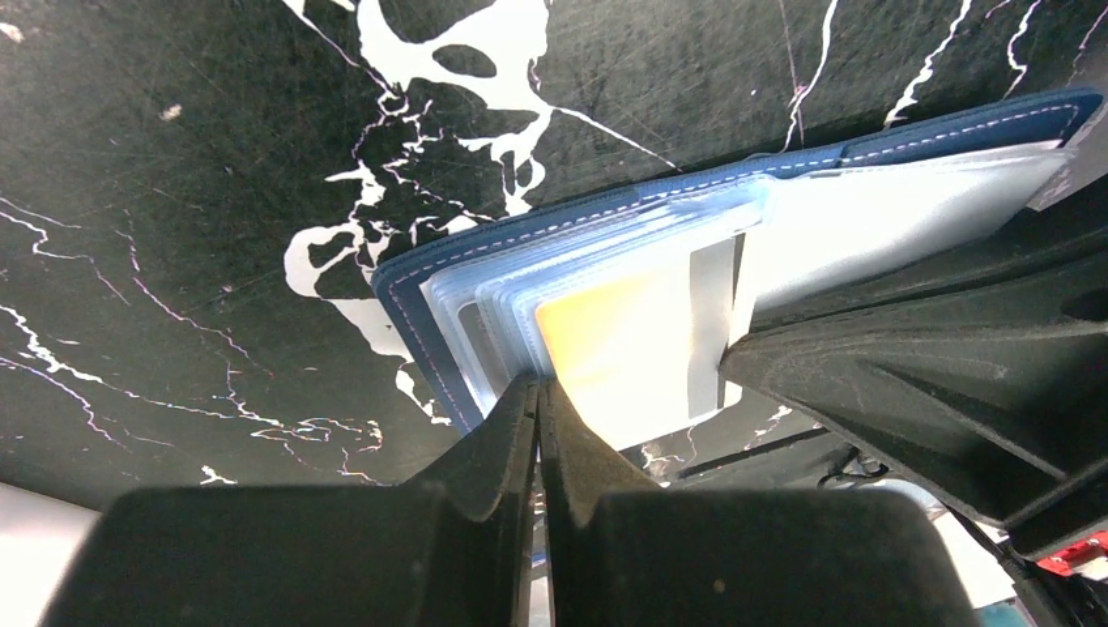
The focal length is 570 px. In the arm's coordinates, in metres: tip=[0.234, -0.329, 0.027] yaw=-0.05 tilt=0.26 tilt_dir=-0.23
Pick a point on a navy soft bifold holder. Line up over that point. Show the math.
Navy soft bifold holder: at (1036, 118)
Spot straight below the gripper: (523, 349)
Error right in the image ~ 0.115 m
Error up in the image ~ 0.059 m
Image right, in the arm's axes = (cos(yaw), sin(yaw)) = (cos(-0.05), sin(-0.05)) = (0.999, -0.050)
Image up, in the arm's axes = (-sin(yaw), cos(yaw)) = (0.050, 0.999)
Move = error right * image right + error up * image up = 0.115 * (0.999, -0.050) + 0.059 * (0.050, 0.999) = (0.118, 0.053) m
New position = tip + move = (0.234, -0.329) + (0.118, 0.053) = (0.352, -0.276) m
Distance to move = sqrt(0.118**2 + 0.053**2) = 0.129 m
Already lined up (within 0.02 m)? 0.129 >= 0.02, so no
